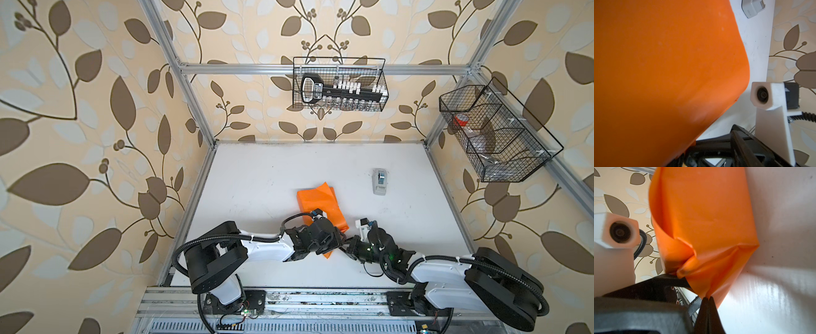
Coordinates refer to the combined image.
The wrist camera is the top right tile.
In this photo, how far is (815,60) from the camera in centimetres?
38.3

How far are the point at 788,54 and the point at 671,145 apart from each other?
0.615m

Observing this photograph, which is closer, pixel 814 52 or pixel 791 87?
pixel 791 87

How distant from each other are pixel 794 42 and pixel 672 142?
628 mm

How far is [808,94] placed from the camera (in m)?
0.403

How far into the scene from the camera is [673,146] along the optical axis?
2.75 inches

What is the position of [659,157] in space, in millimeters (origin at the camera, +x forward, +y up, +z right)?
(65, -47, -31)

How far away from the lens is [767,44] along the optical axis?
41.5 centimetres

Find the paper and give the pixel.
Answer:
[662,72]

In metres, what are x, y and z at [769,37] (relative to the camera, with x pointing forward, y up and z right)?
(0.429, 0.205, 0.310)

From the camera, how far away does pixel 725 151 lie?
9.1 cm

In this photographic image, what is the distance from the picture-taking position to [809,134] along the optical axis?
0.407m

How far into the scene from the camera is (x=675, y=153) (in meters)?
0.069

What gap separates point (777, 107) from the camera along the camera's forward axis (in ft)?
0.305

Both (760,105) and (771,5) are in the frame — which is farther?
(771,5)

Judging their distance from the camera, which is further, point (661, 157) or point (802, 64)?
point (802, 64)

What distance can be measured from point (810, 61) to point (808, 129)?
0.956ft

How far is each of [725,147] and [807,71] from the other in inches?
21.92
